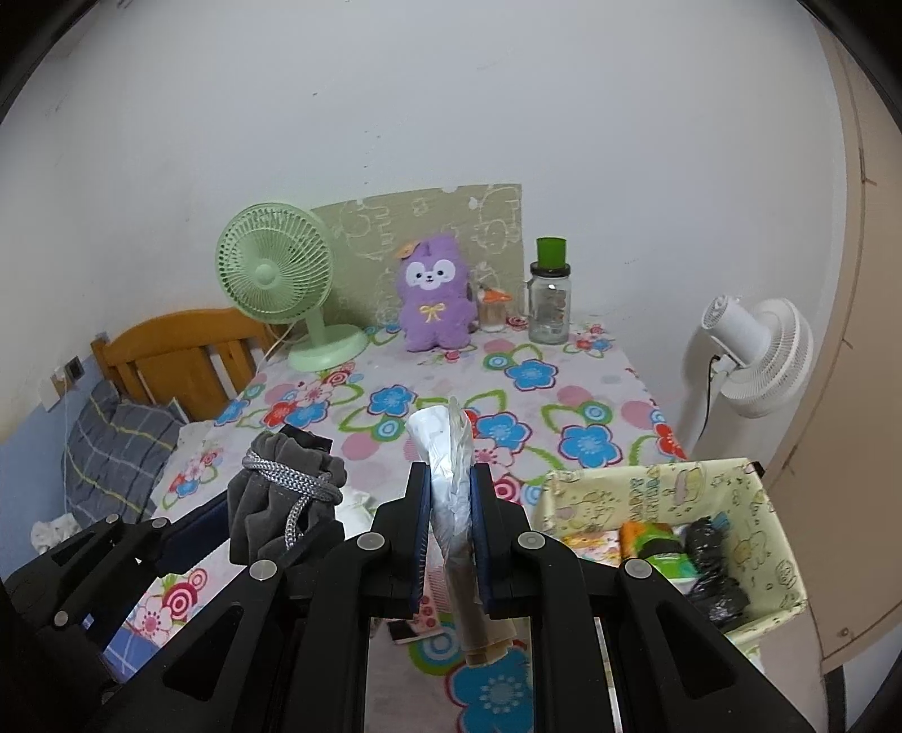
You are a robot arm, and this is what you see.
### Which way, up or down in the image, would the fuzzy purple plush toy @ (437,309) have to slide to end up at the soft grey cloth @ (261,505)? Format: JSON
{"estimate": "down"}

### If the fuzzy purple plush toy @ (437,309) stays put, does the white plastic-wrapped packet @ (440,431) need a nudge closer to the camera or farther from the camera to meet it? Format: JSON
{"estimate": "farther"}

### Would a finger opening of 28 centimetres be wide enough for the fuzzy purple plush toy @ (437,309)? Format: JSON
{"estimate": true}

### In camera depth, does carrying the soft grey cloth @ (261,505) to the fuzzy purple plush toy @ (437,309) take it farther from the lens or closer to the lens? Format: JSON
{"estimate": "farther"}

